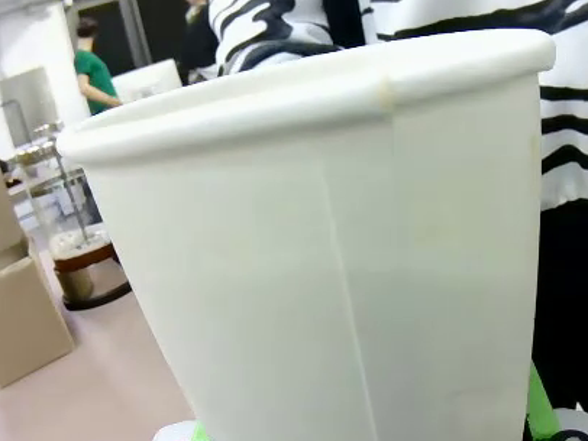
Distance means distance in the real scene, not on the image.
Going straight from pixel x=358, y=237 to pixel x=61, y=237 covers 49.6 centimetres.
In camera coordinates, pixel x=358, y=237 has a depth of 6.8 centimetres.
From where the picture was taken, pixel x=361, y=307 is about 7.3 centimetres away.
In camera coordinates, pixel x=61, y=237 has a depth of 50.0 centimetres.
The distance from the camera to pixel x=10, y=415 comes out to 34.2 centimetres.
The estimated depth of pixel x=80, y=438 from the camera is 29.7 centimetres.
In this image, the depth of pixel x=478, y=279 is roughly 7.4 centimetres.
A straight line from pixel x=238, y=148 to pixel x=80, y=438 would be 30.4 centimetres long.
